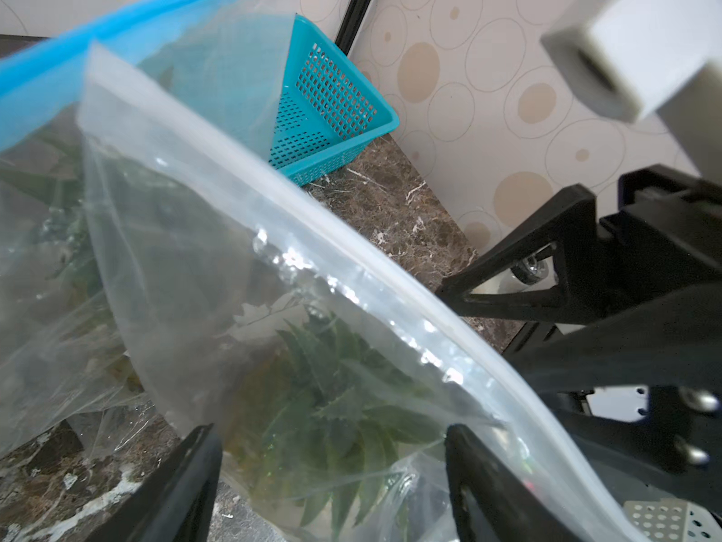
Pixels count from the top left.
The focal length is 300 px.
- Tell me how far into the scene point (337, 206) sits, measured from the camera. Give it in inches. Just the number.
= 20.2
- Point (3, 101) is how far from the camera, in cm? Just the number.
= 6.1
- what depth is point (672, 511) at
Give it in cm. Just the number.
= 46.6
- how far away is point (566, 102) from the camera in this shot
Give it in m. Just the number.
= 0.528
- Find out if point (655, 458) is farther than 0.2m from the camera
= no
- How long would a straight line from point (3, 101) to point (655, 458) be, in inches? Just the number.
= 8.1
